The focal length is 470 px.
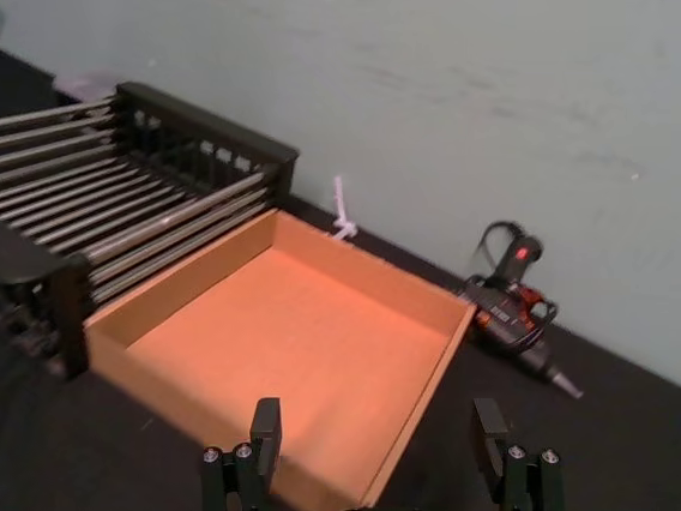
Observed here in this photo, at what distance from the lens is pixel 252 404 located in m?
0.307

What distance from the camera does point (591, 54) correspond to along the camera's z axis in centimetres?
35.4

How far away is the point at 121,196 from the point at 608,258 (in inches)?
17.71

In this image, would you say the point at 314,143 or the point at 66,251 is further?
the point at 314,143

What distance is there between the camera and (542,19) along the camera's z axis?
1.193 feet

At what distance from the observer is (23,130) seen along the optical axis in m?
0.440

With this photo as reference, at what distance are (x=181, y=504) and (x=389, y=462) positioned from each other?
11.2 centimetres

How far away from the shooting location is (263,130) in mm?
554

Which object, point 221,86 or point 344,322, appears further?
point 221,86

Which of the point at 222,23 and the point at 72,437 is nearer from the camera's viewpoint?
the point at 72,437

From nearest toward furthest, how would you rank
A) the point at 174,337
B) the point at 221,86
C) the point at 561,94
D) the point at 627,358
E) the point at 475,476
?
the point at 475,476
the point at 174,337
the point at 561,94
the point at 627,358
the point at 221,86

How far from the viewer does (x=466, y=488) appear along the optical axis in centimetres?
28.5

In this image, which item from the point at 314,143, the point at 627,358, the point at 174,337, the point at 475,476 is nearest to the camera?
the point at 475,476

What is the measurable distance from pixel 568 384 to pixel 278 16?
441 millimetres

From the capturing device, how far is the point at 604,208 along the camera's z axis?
1.281 feet

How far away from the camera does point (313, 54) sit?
1.584ft

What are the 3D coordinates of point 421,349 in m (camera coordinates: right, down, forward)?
(0.066, 0.076, 0.378)

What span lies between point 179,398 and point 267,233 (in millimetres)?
198

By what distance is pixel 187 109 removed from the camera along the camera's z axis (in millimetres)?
469

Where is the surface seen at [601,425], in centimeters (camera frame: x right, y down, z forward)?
(20.0, 13.0, 34.7)

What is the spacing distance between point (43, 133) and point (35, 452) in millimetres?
298

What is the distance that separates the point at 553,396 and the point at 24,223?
1.482ft

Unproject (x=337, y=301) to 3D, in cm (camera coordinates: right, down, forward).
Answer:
(-0.2, 4.0, 40.9)
